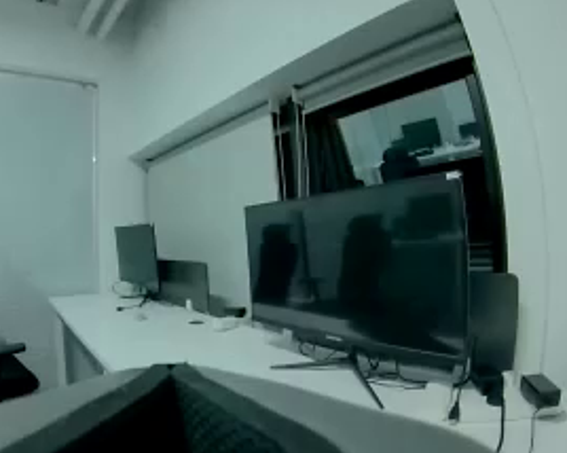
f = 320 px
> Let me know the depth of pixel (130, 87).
Approximately 7.5 ft.
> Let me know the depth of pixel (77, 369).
Approximately 5.6 ft.
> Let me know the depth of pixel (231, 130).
Approximately 5.6 ft.
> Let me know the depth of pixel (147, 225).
Approximately 5.3 ft.
